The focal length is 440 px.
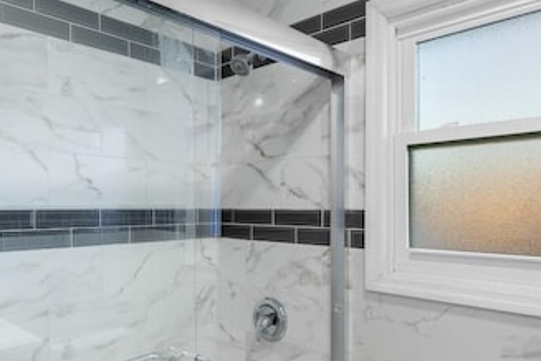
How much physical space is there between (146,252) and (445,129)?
3.09 feet

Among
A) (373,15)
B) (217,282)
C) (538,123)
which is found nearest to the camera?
(538,123)

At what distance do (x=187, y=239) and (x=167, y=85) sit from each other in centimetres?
48

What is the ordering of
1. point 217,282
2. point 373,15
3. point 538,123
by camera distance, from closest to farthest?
point 538,123 → point 373,15 → point 217,282

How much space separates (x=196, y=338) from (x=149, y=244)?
38cm

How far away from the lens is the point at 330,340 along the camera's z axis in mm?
1461

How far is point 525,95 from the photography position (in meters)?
1.24

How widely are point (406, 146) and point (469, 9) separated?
0.39 m

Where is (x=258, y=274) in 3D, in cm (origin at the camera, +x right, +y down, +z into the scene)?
(-5, 37, 166)

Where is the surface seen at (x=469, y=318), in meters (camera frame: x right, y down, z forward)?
(0.52, 0.38, 1.20)

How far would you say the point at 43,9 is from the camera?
44.5 inches

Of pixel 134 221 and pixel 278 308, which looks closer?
pixel 134 221

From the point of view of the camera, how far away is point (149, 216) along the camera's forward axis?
1290mm

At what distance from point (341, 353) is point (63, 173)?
1044 mm

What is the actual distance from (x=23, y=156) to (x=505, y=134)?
51.3 inches

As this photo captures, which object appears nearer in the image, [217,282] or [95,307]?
[95,307]

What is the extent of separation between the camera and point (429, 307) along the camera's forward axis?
49.9 inches

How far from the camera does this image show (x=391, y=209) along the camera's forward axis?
137 centimetres

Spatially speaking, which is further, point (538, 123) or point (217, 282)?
point (217, 282)

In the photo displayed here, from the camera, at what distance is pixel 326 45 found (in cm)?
146

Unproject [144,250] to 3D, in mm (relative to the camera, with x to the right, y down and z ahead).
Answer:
(-390, 220, 1285)

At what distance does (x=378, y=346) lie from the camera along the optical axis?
53.2 inches

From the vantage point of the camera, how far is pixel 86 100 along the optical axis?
4.12ft
